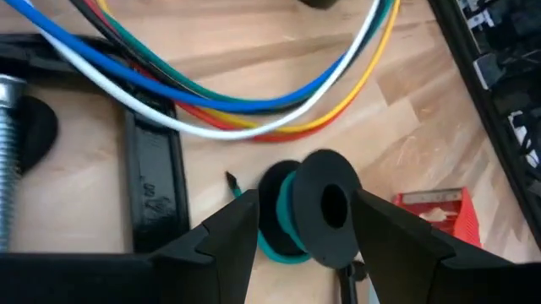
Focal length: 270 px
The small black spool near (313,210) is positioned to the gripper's right.
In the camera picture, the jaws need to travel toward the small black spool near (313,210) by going down.
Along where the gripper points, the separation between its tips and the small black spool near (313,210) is 0.033 m.
